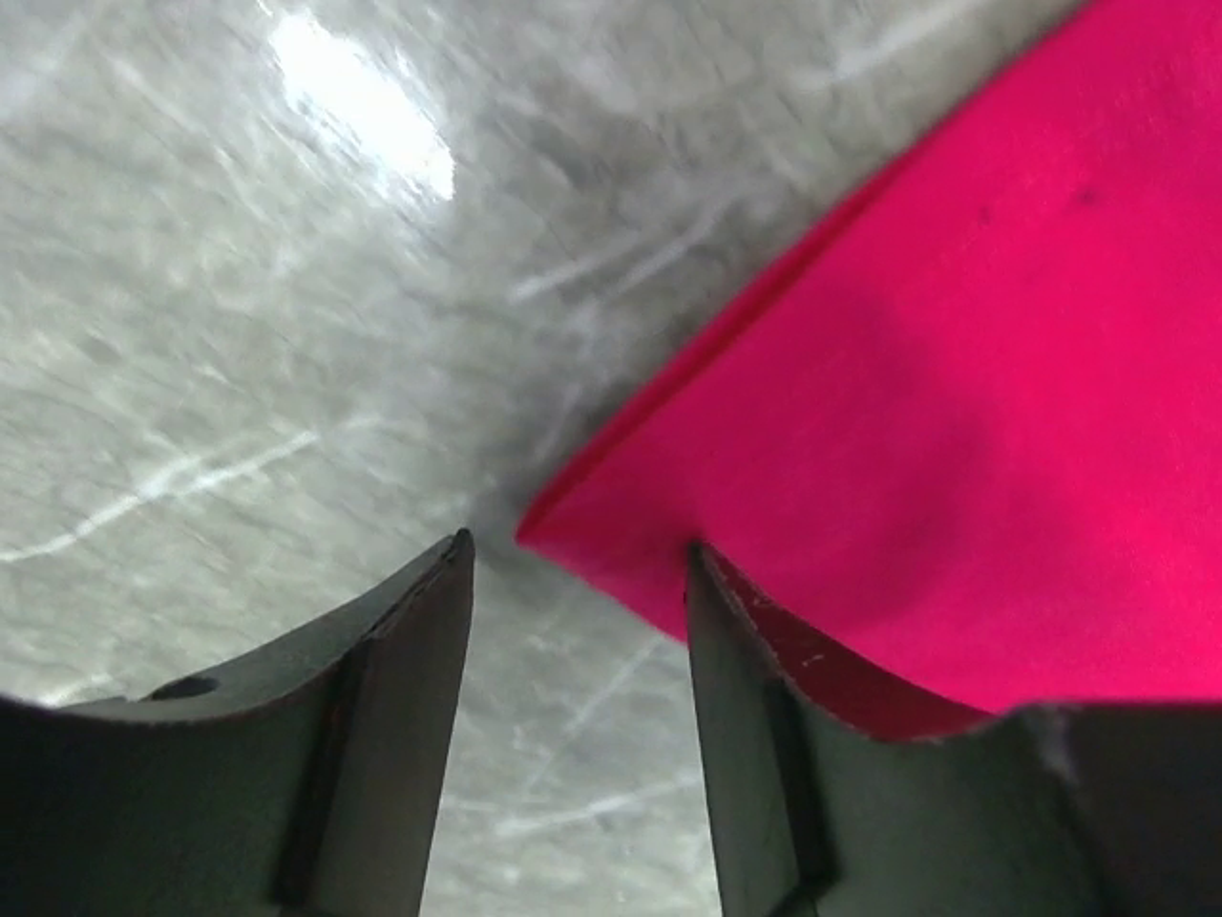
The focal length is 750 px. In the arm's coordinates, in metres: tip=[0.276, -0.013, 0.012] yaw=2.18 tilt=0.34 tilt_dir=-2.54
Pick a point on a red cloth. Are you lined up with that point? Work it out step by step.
Red cloth: pixel (944, 430)
Where the gripper would land: (579, 543)
Gap right in the picture ≈ 0.065 m
Gap up in the picture ≈ 0.029 m
Picture right, in the arm's axes = (cos(yaw), sin(yaw)) = (cos(2.18), sin(2.18)) = (-0.572, 0.820)
Picture up, in the arm's axes = (-sin(yaw), cos(yaw)) = (-0.820, -0.572)
Move = gap right · picture right + gap up · picture up = 0.065 · (-0.572, 0.820) + 0.029 · (-0.820, -0.572) = (-0.061, 0.037) m
Target = tip + move = (0.276, -0.013) + (-0.061, 0.037) = (0.215, 0.024) m
Length of the move = √((-0.061)² + 0.037²) = 0.071 m
Lined up (within 0.02 m)? 0.071 ≥ 0.02, so no
